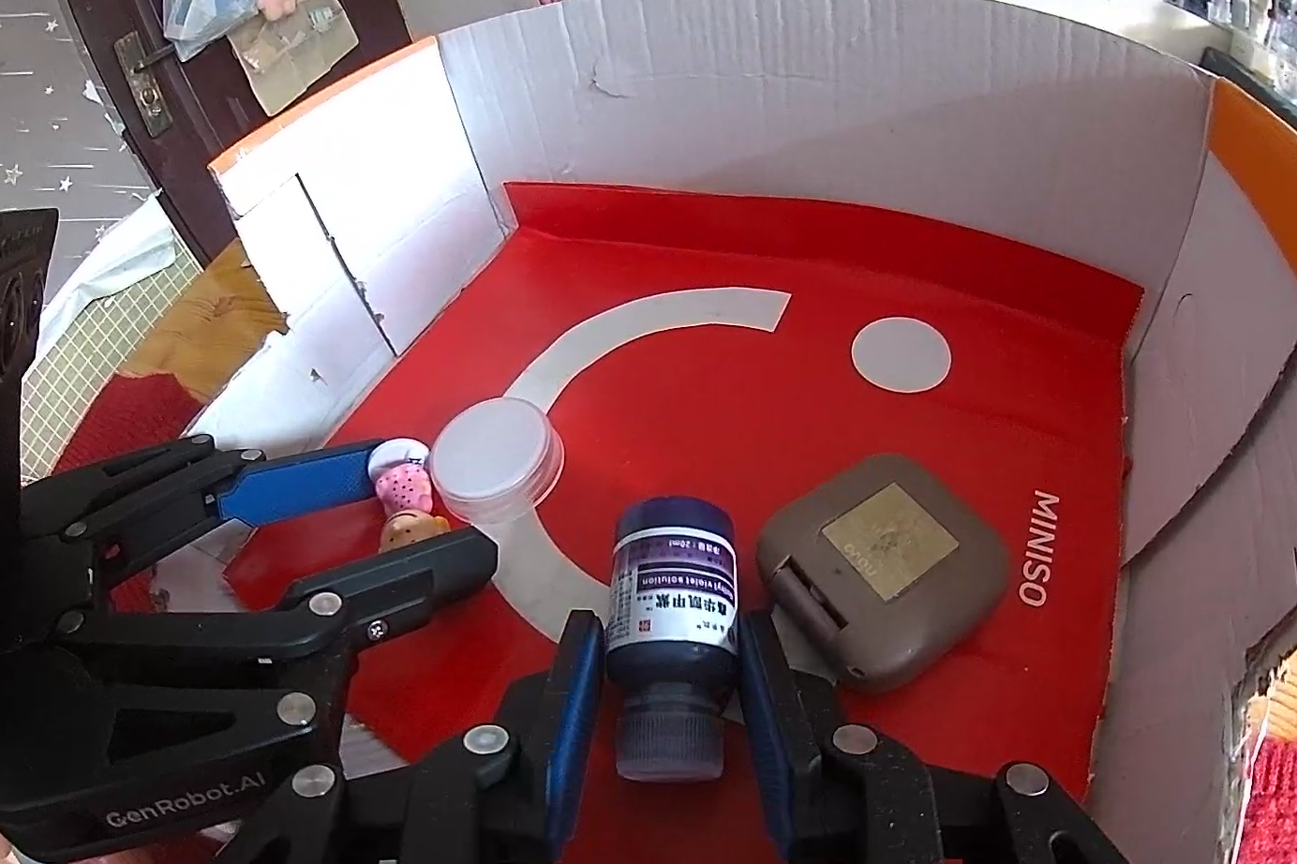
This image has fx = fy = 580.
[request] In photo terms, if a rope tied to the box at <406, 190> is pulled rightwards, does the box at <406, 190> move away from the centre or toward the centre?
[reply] Toward the centre
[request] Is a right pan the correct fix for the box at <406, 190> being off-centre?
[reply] No
